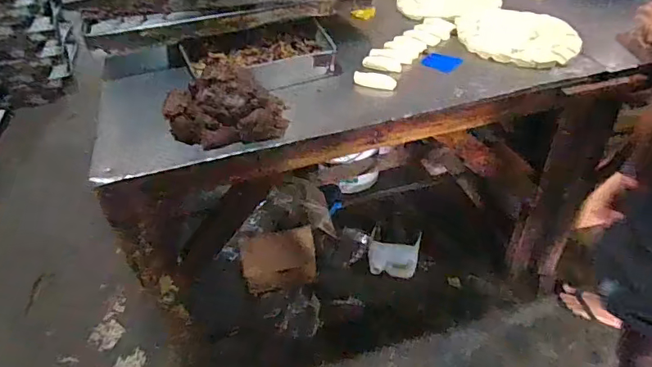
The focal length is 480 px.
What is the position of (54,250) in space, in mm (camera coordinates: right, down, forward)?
(-1081, 266, 1896)

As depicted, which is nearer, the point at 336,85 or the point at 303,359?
the point at 336,85

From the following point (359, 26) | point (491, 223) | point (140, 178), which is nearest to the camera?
point (140, 178)

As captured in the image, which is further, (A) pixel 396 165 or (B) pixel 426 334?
(A) pixel 396 165

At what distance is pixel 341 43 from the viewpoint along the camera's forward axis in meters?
1.277

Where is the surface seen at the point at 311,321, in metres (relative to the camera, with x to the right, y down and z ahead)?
(-0.049, 0.476, 1.643)

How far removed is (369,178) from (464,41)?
2.667ft

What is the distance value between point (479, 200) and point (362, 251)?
1.639ft

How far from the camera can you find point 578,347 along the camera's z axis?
60.42 inches

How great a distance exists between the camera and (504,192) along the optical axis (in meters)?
1.756

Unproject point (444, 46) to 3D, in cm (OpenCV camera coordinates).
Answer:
(32.3, -37.4, 129.7)

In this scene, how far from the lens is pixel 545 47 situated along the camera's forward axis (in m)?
1.218

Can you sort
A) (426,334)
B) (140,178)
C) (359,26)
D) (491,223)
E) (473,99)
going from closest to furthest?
(140,178)
(473,99)
(359,26)
(426,334)
(491,223)

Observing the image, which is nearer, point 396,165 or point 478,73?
point 478,73

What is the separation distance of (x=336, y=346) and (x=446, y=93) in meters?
0.917

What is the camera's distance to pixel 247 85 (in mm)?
1004

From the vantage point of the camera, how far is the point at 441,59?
1.254m

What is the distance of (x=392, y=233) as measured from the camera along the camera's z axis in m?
1.894

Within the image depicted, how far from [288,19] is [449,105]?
518 millimetres

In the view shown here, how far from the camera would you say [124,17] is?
121.9 cm

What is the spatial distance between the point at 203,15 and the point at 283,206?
664 millimetres

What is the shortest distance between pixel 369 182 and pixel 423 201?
0.233 metres

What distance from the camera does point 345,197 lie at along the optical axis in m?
2.008
